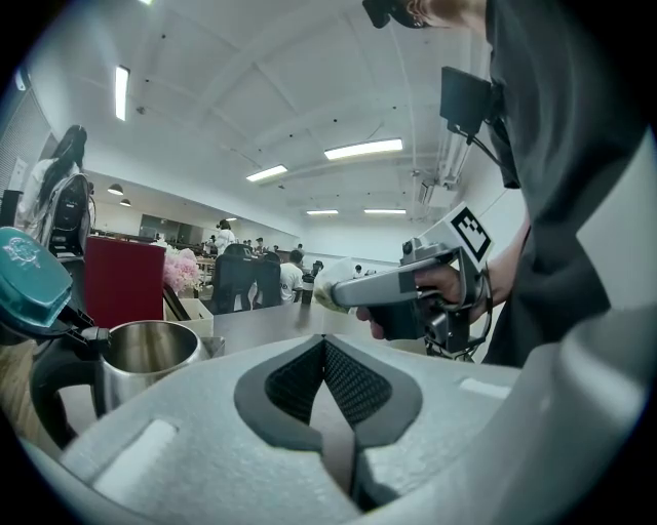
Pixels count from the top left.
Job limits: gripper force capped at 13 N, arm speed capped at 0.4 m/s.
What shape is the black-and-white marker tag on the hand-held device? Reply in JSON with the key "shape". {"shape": "square"}
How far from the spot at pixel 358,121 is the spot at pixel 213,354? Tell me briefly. About 348.1 cm apart.
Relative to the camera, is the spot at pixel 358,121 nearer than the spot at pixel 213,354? nope
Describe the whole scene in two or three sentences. The camera looks over a pair of dark, textured gripper fingers in a large bright room with a white ceiling and strip lights. A metal kettle with its teal lid open stands on the left near a dark red panel and pink flowers, while someone in dark clothing on the right holds a grey gripper with a pale item at its tip. Other people and office chairs are visible in the background.
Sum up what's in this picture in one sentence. A fisheye gripper view of a workspace with an open kettle on the left and a person on the right operating a hand-held gripper.
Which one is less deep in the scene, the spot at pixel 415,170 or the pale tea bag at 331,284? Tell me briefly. The pale tea bag at 331,284 sits closer.
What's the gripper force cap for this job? The gripper force is capped at 13 N.
